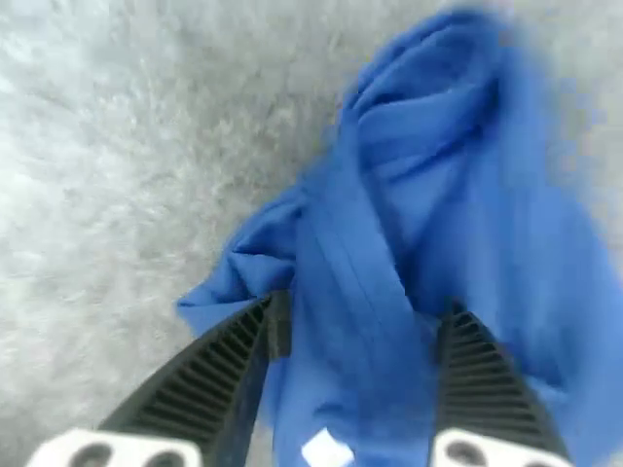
The estimated depth of point <357, 201> from the camera is 0.130 m.
Comparing point <348, 107> and point <168, 201>, the smaller distance from the camera belongs to point <348, 107>.
The z-distance from the camera to point <327, 77> is 0.153 m.
A straight line from point <348, 107> to point <238, 197> would be 0.057 m long.
Point <238, 197> sits 0.163 m from the camera.
The estimated distance from point <594, 73> to point <327, 77> is 0.095 m.
